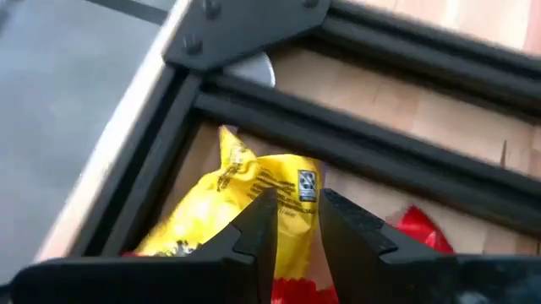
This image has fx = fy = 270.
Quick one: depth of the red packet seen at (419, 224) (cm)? 11.9 centimetres from the camera.
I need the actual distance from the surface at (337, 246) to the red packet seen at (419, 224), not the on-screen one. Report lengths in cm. Somewhere around 5.7 centimetres.
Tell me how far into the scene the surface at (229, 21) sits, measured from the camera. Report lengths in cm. I'd say 13.5 centimetres.
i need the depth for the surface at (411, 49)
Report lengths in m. That's 0.131 metres.
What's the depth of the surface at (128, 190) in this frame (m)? Roughly 0.121 metres.
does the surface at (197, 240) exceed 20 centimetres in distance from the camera nope
